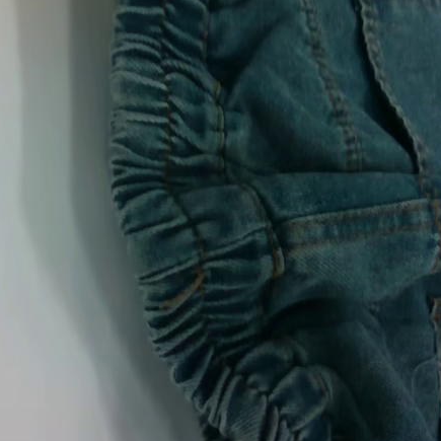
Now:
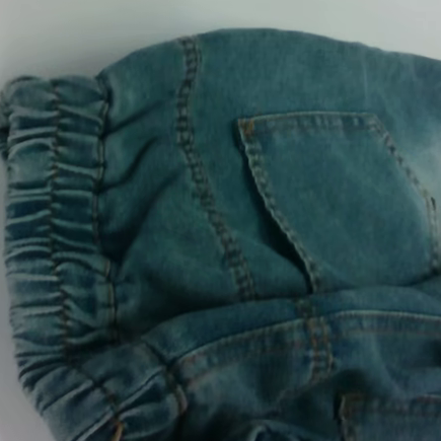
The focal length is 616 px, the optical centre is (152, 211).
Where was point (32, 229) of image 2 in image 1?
[145, 26]
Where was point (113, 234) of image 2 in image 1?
[221, 59]
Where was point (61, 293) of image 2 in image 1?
[168, 105]
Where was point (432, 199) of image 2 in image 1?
out of view
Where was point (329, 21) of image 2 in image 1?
out of view
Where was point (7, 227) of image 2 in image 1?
[119, 16]
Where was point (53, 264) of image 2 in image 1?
[162, 71]
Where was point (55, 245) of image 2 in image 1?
[165, 53]
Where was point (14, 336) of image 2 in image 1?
[114, 140]
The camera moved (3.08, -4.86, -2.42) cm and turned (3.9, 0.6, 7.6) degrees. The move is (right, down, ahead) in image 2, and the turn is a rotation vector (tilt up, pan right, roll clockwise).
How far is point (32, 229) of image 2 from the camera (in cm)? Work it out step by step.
In image 1: (145, 26)
Lens distortion: small
Without the rotation = (145, 26) rotated by (-3.9, -0.6, -7.6) degrees = (118, 74)
Parallax in y = 74 - 229 = -155 px
Pixels from centre = 74 - 211 = -137 px
Depth = (focal length * move down - pixels from centre * move ahead) / parallax = (616 * (-4.86) - (-137) * (-2.42)) / (-155) = (-2993.76 - 331.54) / (-155) = -3325.3 / (-155) = 21.5 cm
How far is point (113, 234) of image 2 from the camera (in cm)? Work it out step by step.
In image 1: (221, 59)
Lens distortion: small
Without the rotation = (221, 59) rotated by (-3.9, -0.6, -7.6) degrees = (196, 96)
Parallax in y = 96 - 234 = -138 px
Pixels from centre = 96 - 211 = -115 px
Depth = (focal length * move down - pixels from centre * move ahead) / parallax = (616 * (-4.86) - (-115) * (-2.42)) / (-138) = (-2993.76 - 278.3) / (-138) = -3272.06 / (-138) = 23.7 cm
